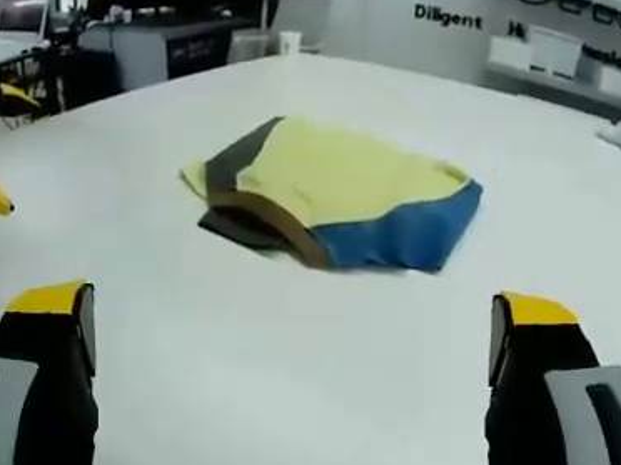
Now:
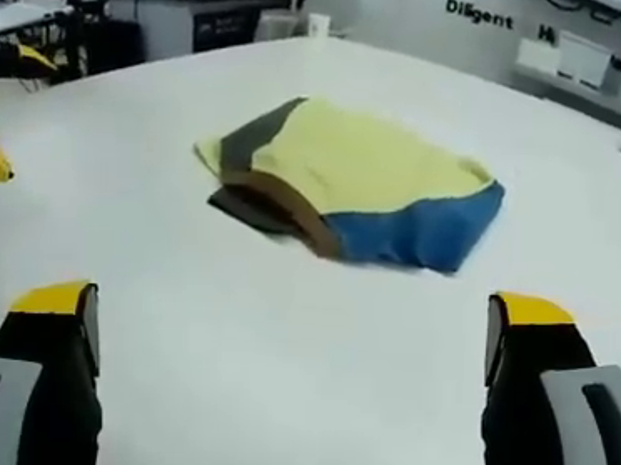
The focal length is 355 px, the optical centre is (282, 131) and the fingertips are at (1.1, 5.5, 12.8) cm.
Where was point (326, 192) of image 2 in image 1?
[309, 206]
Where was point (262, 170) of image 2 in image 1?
[247, 190]
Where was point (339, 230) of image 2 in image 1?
[325, 241]
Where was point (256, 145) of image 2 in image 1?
[239, 167]
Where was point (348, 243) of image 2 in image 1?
[335, 252]
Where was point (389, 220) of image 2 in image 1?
[372, 227]
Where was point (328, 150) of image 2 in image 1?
[308, 167]
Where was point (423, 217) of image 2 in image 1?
[404, 221]
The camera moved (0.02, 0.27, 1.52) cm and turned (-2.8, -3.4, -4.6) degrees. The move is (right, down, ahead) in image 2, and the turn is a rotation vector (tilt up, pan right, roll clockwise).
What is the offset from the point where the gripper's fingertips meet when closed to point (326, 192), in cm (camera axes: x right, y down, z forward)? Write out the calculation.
In image 1: (309, 206)
Lens distortion: small
Without the rotation = (309, 206) rotated by (2.8, 3.4, 4.6) degrees = (325, 191)
Shift in x = 325 - 326 = -1 px, too small to triangulate
Depth ≈ 30.9 cm
Right of the camera = (x - centre x) · depth / focal length = (326 - 282) · 30.9 / 355 = 3.8 cm
Down from the camera = (y - centre y) · depth / focal length = (192 - 131) · 30.9 / 355 = 5.3 cm
Offset = (right, down, depth) - fingertips = (3.8, 5.3, 30.9) - (1.1, 5.5, 12.8) = (2.7, -0.2, 18.1) cm
If I closed now, would that point be between the fingertips? no
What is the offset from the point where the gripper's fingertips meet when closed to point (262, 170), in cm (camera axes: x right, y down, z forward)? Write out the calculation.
In image 1: (247, 190)
Lens distortion: small
Without the rotation = (247, 190) rotated by (2.8, 3.4, 4.6) degrees = (264, 170)
Shift in x = 264 - 262 = 2 px, too small to triangulate
Depth ≈ 32.0 cm
Right of the camera = (x - centre x) · depth / focal length = (262 - 282) · 32.0 / 355 = -1.8 cm
Down from the camera = (y - centre y) · depth / focal length = (170 - 131) · 32.0 / 355 = 3.5 cm
Offset = (right, down, depth) - fingertips = (-1.8, 3.5, 32.0) - (1.1, 5.5, 12.8) = (-2.9, -2.0, 19.2) cm
If I closed now, would that point be between the fingertips? no
